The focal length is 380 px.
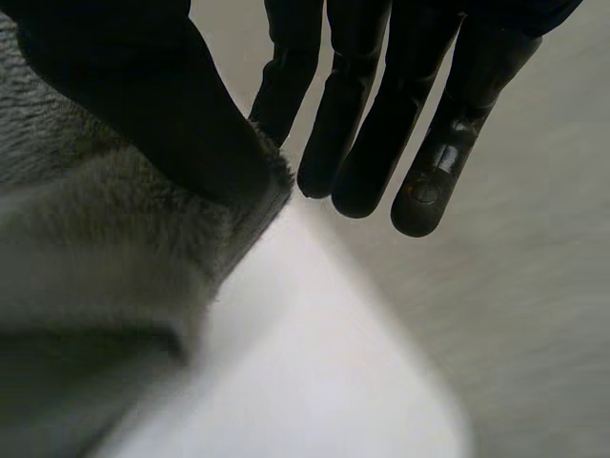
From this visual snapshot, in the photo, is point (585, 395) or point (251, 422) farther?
point (585, 395)

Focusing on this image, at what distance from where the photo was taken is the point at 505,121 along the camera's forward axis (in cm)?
49.0

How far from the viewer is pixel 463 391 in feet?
1.92

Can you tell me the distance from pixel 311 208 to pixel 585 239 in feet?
1.26

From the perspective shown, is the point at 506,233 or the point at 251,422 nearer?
the point at 251,422

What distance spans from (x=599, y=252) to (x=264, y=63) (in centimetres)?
55.1

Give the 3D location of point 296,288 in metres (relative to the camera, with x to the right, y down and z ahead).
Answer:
(-0.006, 0.085, 0.508)

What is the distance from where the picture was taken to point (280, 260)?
51.9 cm

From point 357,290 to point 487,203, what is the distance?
0.24 metres

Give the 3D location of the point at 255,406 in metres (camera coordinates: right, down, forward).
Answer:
(-0.044, 0.173, 0.358)

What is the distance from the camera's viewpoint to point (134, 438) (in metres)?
0.28

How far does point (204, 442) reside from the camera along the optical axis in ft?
1.01

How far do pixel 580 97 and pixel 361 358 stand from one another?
433 millimetres

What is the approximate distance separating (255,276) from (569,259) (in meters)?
0.41

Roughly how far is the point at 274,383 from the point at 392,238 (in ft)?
0.97

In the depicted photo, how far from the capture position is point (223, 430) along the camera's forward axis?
0.32m

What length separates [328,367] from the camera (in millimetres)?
461

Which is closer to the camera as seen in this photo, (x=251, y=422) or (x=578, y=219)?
(x=251, y=422)

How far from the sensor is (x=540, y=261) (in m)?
0.51

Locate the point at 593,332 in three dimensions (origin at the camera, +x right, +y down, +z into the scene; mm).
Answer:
(392, 143, 499)

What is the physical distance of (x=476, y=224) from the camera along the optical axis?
53.0 cm
